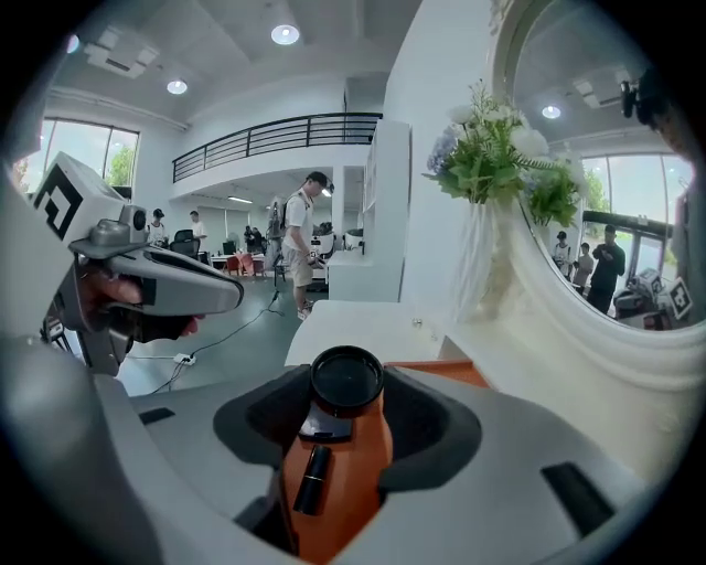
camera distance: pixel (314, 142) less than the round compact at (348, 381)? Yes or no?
No
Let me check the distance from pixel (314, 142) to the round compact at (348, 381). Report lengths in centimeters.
406.3 cm
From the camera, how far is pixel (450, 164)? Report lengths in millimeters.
226 mm, roughly.
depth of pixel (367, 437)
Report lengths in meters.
Around 0.162 m.
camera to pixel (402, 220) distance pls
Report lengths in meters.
Looks like 1.166 m.
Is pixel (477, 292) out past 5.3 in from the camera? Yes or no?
Yes
